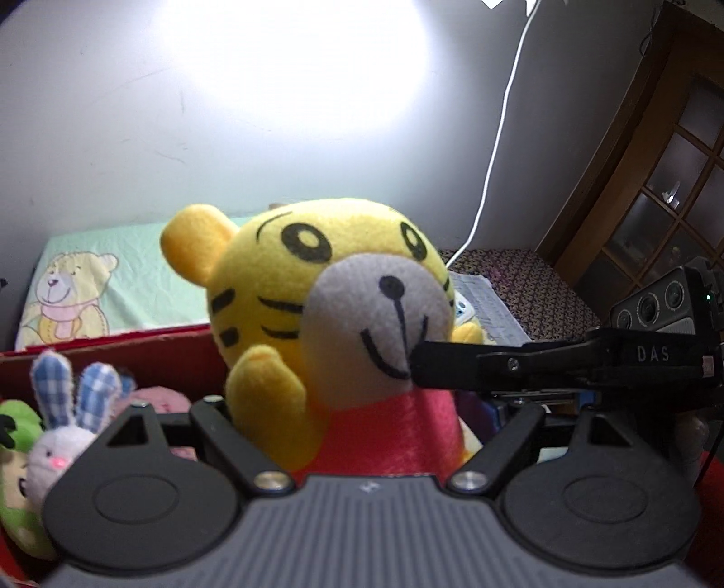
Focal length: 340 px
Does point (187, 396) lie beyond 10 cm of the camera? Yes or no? yes
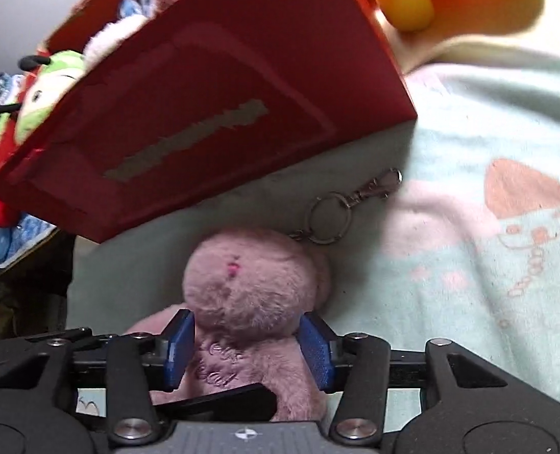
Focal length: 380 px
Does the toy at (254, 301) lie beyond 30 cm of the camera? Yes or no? no
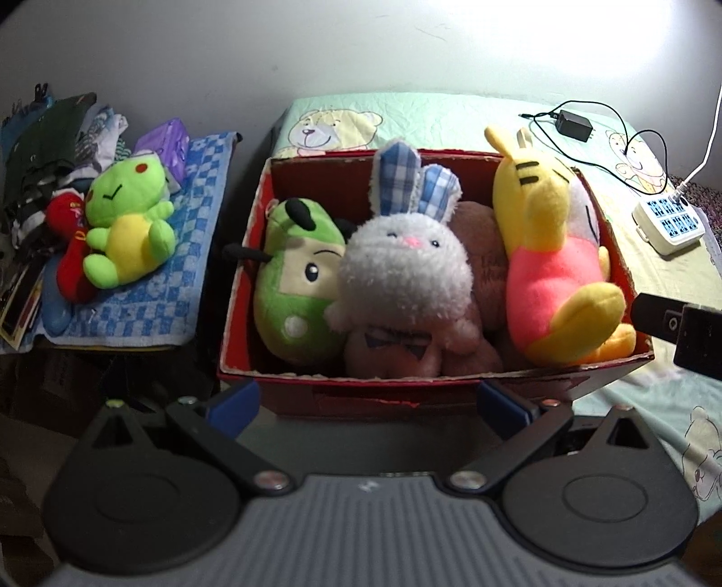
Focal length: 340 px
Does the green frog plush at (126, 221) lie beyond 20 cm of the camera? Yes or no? yes
